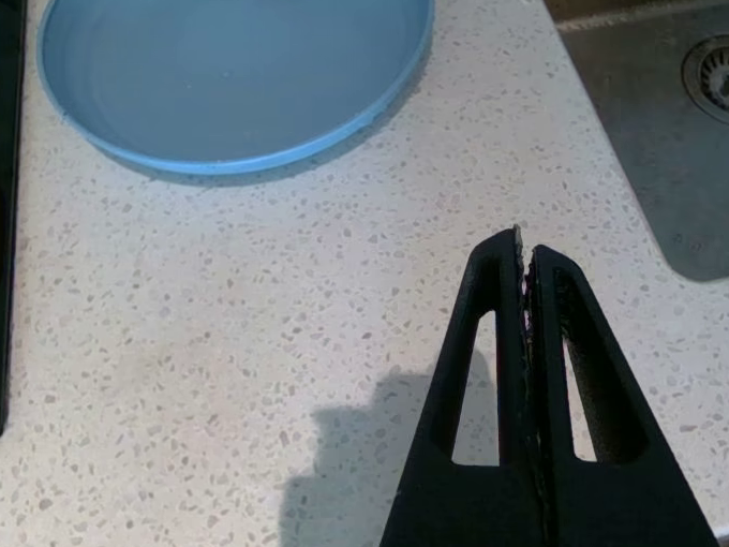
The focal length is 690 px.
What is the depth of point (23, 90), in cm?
36.6
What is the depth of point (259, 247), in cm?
32.6
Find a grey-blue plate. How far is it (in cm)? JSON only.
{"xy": [237, 21], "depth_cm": 37.9}
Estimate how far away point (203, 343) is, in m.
0.305
